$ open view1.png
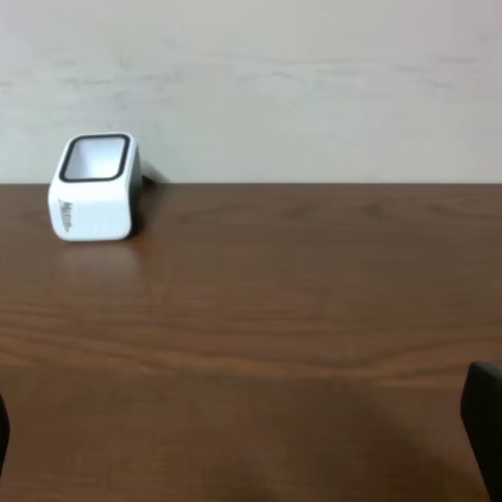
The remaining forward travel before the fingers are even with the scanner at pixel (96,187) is 384 mm.
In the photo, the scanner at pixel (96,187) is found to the left of the gripper.
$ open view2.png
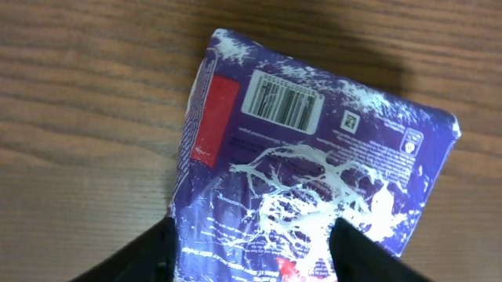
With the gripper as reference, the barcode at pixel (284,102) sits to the right.
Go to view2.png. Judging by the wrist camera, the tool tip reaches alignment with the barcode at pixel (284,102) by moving up.
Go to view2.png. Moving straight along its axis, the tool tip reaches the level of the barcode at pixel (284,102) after 29 mm.
